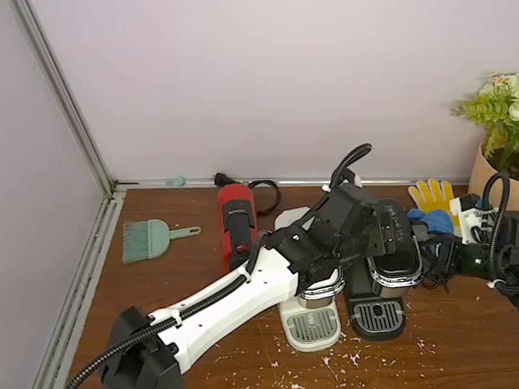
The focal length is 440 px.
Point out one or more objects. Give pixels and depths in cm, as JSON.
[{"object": "black power cord", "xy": [219, 179], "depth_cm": 124.2}, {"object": "red coffee machine", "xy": [238, 210], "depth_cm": 91.3}]
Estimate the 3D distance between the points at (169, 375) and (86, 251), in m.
0.83
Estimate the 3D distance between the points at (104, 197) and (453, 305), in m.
0.98
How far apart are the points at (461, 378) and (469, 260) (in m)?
0.28
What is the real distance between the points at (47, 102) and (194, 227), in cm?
43.3
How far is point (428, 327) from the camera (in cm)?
95.9
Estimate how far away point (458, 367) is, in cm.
90.1
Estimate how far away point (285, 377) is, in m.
0.89
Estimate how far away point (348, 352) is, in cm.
92.2
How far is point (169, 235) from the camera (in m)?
1.12
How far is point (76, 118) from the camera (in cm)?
106.9
